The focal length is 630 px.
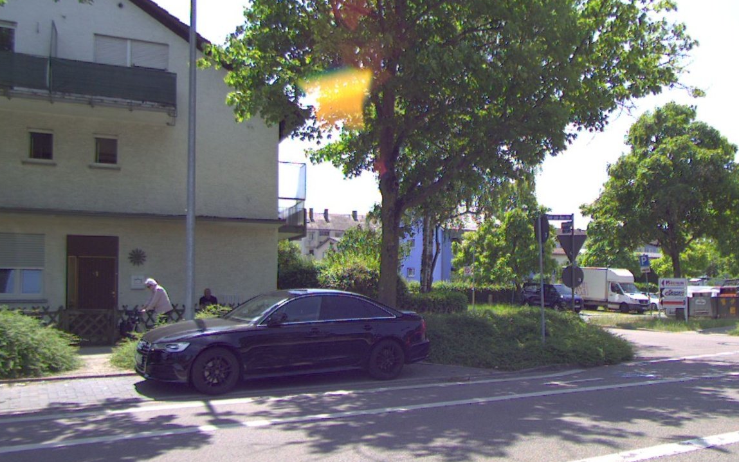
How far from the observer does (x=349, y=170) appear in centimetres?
1744

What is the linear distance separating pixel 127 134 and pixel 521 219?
104 ft

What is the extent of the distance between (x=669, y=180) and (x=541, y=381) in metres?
20.7

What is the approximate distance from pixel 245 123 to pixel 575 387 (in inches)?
540

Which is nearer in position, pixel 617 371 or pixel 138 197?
pixel 617 371

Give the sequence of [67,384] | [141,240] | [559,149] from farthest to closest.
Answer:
[141,240]
[559,149]
[67,384]

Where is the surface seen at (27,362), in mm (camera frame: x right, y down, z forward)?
(-5400, 2008, 10144)

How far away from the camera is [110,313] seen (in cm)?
1460

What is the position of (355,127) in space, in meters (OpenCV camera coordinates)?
(-0.30, -2.19, 14.31)

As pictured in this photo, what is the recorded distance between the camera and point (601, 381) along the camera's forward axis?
964 cm

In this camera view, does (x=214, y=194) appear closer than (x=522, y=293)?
Yes

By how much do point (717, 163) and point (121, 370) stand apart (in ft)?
85.4

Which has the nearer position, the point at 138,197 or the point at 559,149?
the point at 559,149

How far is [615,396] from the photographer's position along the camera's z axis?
7991 millimetres

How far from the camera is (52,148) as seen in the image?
698 inches

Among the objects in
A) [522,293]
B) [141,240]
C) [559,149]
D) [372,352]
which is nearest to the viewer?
[372,352]

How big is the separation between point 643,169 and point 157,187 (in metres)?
19.3

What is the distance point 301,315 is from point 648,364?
6750mm

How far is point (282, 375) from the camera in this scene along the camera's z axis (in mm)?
10314

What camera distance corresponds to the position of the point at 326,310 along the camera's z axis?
11.8 m

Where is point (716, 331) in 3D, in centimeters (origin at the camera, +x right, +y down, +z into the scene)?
(1177, 326, 2077)

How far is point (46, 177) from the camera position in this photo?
1760 cm

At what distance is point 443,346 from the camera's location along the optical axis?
1292cm
